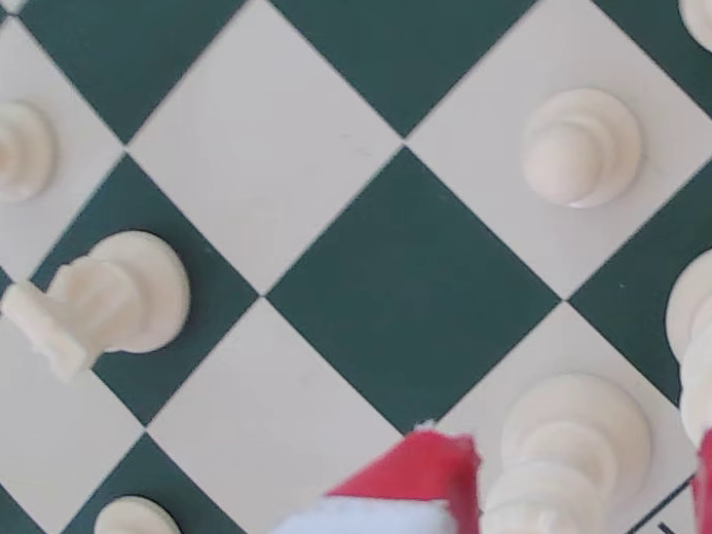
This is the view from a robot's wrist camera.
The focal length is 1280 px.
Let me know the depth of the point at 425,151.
20.0 cm

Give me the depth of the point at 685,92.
18.6 cm

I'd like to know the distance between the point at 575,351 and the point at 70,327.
8.0 cm

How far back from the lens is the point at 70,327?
18.6 cm

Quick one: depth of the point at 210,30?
20.6 cm

